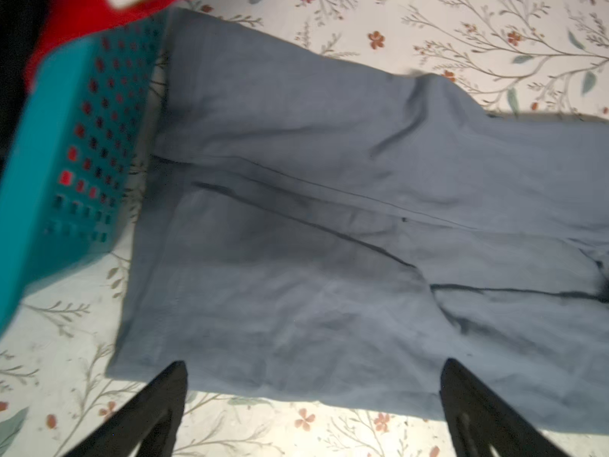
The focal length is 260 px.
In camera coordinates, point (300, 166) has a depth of 20.2cm.
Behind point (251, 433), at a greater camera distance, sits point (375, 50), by 5.1cm.
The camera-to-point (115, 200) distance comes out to 17.0cm.
